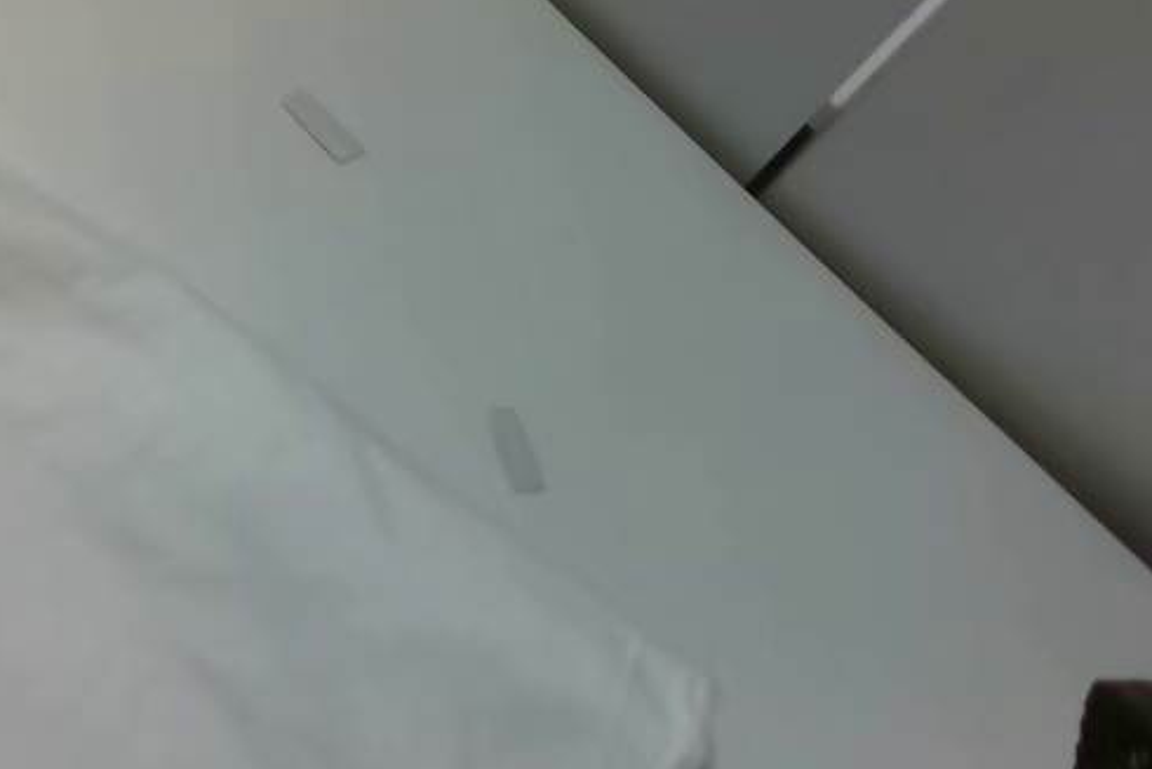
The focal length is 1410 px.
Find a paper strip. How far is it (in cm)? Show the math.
Position in the image: (518, 450)
Edge pixels: (500, 407), (528, 492)
Size in pixels = √((528 − 500)² + (492 − 407)²) = 89 px
Actual size ≈ 3.0 cm
Depth = focal length × actual size ÷ size in pixels = 1410 × 3.0 ÷ 89 = 47.5 cm
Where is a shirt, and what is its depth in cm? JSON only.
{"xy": [198, 577], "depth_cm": 40.5}
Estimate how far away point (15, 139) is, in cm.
44.1
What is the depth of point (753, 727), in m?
0.46
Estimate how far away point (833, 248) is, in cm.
57.2
